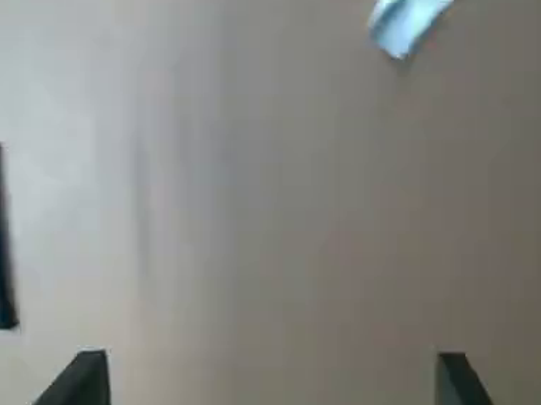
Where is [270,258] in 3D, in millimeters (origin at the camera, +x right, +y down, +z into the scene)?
(1, 57, 570)

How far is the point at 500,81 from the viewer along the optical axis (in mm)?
487

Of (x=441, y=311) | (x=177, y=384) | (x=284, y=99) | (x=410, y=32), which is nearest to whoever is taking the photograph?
(x=410, y=32)

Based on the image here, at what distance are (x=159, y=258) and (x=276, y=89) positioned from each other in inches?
8.50

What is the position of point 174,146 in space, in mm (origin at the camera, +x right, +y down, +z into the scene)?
(-93, -56, 546)

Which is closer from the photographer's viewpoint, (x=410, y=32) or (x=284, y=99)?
(x=410, y=32)

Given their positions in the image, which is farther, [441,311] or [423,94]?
[441,311]

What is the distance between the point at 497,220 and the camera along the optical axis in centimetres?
52.8

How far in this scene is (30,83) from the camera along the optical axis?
545 mm

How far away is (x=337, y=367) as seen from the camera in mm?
600

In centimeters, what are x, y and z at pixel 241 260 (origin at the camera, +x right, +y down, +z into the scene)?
(-2.9, 5.9, 57.5)

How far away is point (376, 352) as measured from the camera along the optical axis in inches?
23.20

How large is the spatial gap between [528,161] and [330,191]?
0.191 meters

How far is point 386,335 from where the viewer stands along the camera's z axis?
58.1 centimetres

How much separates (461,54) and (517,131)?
9.0 cm

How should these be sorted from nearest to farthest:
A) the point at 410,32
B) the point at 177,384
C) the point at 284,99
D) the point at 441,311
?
1. the point at 410,32
2. the point at 284,99
3. the point at 441,311
4. the point at 177,384

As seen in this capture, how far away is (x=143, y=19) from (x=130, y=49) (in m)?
0.031

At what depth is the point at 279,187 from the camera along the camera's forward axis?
546 mm

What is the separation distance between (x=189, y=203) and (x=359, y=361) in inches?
9.67

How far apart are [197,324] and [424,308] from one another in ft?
0.785

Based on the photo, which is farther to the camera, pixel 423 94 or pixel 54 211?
pixel 54 211

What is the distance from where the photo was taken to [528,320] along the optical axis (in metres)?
0.557

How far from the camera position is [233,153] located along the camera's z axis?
1.775 feet
